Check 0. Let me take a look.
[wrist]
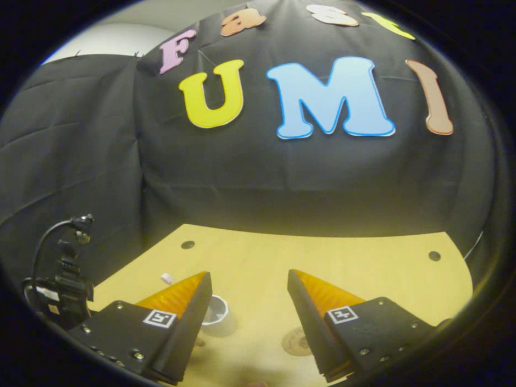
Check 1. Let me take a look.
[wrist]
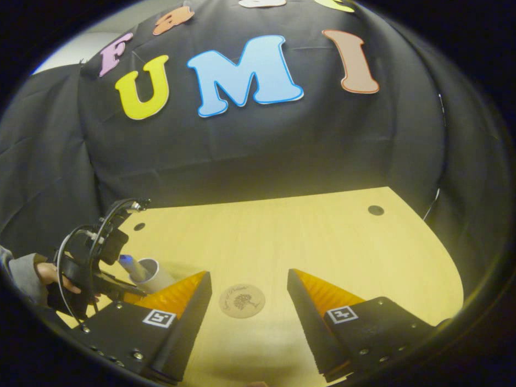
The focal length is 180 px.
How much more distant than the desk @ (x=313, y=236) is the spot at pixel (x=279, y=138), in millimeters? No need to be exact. 118 mm.
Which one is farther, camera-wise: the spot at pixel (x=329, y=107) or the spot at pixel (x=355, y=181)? The spot at pixel (x=355, y=181).
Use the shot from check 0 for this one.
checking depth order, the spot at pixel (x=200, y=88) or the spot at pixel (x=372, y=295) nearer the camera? The spot at pixel (x=372, y=295).
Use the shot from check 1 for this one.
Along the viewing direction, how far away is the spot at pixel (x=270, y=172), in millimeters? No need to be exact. 595 mm.
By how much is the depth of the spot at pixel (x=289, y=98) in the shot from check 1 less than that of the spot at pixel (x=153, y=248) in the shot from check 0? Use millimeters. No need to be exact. 80 mm.
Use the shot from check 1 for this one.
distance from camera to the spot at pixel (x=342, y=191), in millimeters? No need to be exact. 590 mm.
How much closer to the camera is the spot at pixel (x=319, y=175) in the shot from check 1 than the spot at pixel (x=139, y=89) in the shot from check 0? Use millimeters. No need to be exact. 118 mm.
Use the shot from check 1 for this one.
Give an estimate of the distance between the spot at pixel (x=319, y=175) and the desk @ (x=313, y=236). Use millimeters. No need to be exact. 258 mm.
